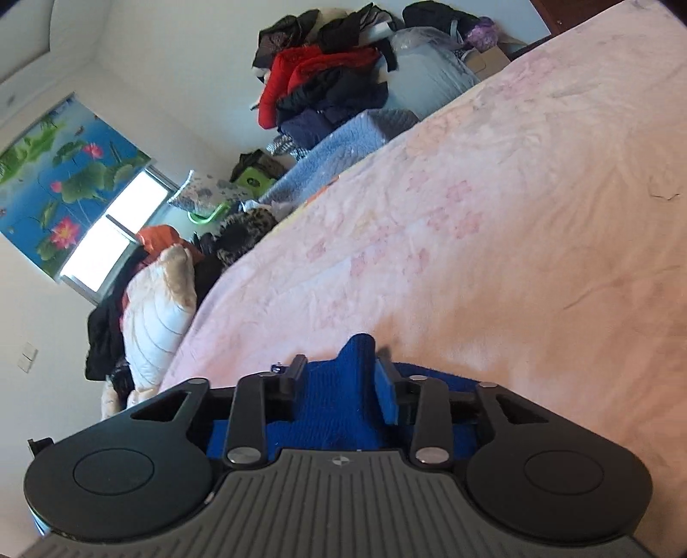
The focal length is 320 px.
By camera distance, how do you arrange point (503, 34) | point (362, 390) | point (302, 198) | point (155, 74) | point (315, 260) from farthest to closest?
point (155, 74), point (503, 34), point (302, 198), point (315, 260), point (362, 390)

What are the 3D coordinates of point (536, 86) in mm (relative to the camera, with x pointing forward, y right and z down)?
(214, 183, -188)

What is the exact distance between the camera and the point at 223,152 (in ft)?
8.284

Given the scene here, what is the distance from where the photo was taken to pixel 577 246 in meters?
0.127

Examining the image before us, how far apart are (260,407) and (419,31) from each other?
1664 millimetres

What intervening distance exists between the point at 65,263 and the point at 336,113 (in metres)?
1.876

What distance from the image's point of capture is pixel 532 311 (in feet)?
0.435

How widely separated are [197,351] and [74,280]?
1832 mm

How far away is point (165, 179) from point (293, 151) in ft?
4.296

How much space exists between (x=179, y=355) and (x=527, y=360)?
1.967 feet

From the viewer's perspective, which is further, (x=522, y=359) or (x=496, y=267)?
(x=496, y=267)

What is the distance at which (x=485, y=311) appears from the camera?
0.509ft

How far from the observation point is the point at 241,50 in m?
1.706

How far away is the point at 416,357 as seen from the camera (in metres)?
0.174

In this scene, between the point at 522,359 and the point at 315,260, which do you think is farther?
the point at 315,260

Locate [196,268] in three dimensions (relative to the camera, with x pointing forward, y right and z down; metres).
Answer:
(0.715, -0.345, -0.045)

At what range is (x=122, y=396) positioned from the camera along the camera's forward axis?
79.0cm

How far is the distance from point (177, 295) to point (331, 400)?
0.528m

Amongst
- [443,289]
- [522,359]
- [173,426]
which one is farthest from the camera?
[443,289]

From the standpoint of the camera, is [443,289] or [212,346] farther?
[212,346]

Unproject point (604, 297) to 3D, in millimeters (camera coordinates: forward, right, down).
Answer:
(104, 115, 4)

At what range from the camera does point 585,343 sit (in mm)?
103

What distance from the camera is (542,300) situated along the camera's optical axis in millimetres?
131
